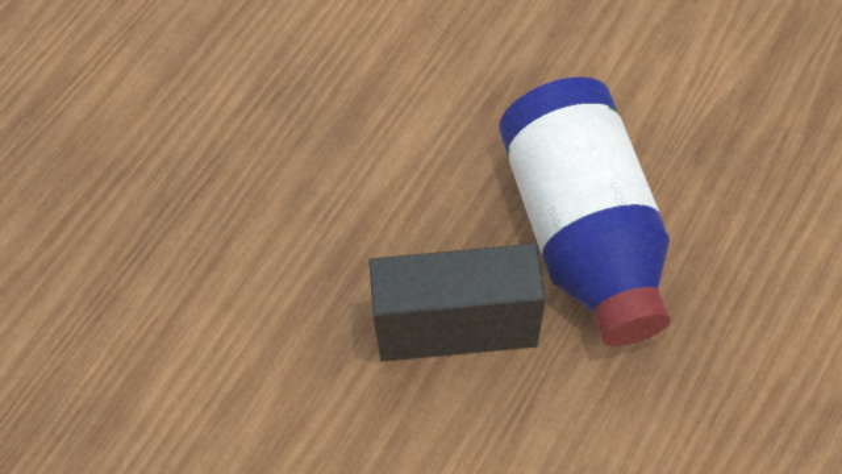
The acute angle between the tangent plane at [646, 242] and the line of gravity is 47 degrees.
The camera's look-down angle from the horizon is 63 degrees.
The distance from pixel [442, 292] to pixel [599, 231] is 7 centimetres.
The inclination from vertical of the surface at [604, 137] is 68 degrees.
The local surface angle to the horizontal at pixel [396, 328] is 90 degrees.
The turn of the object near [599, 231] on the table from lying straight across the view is 75 degrees.
